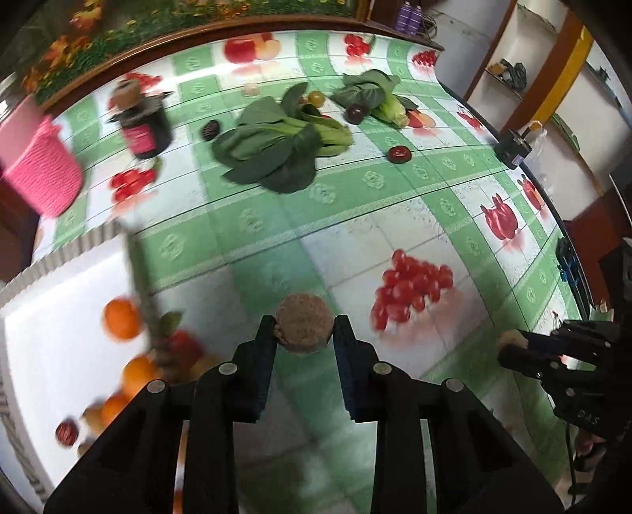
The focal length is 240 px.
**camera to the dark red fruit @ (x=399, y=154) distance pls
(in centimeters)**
~23.0 centimeters

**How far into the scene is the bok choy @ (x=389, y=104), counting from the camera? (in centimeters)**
~25.1 centimeters

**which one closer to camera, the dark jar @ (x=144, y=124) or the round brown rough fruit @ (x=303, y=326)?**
the round brown rough fruit

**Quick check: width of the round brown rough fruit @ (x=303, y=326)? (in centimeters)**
~2.7 centimeters

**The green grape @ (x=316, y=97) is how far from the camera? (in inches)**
~10.1 inches

